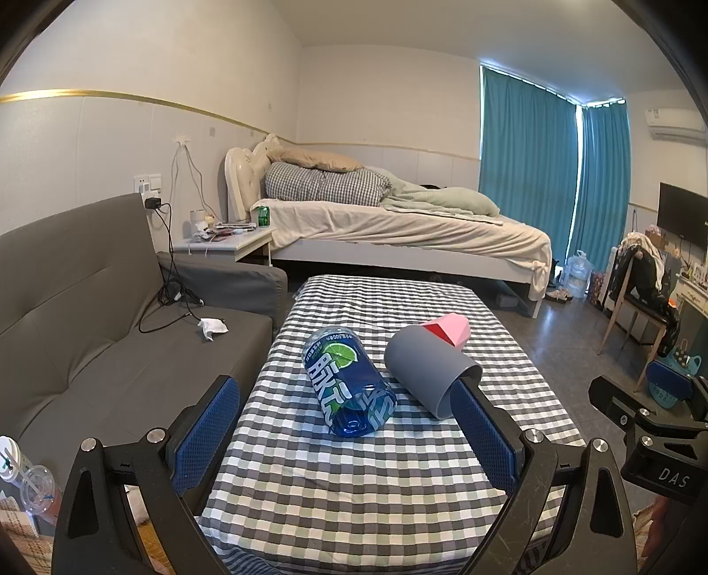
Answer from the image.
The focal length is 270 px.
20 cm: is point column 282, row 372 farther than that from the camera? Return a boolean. True
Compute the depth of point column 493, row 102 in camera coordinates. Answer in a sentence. From where the picture was taken, point column 493, row 102 is about 221 cm away.
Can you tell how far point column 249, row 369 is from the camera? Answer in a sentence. The distance from the camera to point column 249, row 369 is 71 cm.
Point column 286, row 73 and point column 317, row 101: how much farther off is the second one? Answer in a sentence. Point column 317, row 101 is more remote from the camera than point column 286, row 73 by 44 cm.
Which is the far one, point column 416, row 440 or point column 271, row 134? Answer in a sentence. Of point column 416, row 440 and point column 271, row 134, the camera is farther from point column 271, row 134.
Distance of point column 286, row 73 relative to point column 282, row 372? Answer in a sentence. Point column 282, row 372 and point column 286, row 73 are 300 cm apart.
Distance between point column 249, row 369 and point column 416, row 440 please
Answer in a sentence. In the real scene, point column 249, row 369 and point column 416, row 440 are separated by 59 cm, point to point.
